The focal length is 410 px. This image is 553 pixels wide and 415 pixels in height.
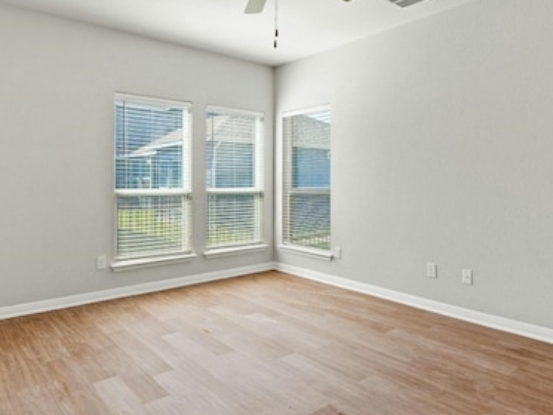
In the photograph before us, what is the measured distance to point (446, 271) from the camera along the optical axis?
3839 millimetres

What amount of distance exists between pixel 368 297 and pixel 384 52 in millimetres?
2615

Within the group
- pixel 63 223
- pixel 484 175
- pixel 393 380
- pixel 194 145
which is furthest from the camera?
pixel 194 145

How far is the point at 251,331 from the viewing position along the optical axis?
350 cm

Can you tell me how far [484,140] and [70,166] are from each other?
154 inches

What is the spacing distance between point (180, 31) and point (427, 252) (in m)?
3.43

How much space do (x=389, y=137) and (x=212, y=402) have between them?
3081mm

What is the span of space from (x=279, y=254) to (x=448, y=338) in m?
2.89

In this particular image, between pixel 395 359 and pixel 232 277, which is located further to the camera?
pixel 232 277

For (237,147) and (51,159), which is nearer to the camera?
(51,159)

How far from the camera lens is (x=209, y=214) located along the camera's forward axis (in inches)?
206

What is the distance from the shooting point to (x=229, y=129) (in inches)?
211

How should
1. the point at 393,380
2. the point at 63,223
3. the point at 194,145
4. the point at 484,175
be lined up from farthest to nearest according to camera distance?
1. the point at 194,145
2. the point at 63,223
3. the point at 484,175
4. the point at 393,380

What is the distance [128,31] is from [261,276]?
326 cm

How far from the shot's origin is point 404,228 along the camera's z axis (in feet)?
13.8

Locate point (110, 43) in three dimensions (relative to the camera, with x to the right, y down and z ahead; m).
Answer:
(-1.73, -1.72, 4.34)

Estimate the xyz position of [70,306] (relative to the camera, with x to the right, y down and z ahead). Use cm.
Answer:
(-203, 97, 422)

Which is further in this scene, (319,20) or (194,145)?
(194,145)

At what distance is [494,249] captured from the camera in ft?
11.5

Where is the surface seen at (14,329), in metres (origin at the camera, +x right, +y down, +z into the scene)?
(-2.19, 1.02, 3.61)

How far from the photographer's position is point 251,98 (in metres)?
5.48

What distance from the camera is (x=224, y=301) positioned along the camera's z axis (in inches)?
171

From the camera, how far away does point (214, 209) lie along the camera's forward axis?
528 cm
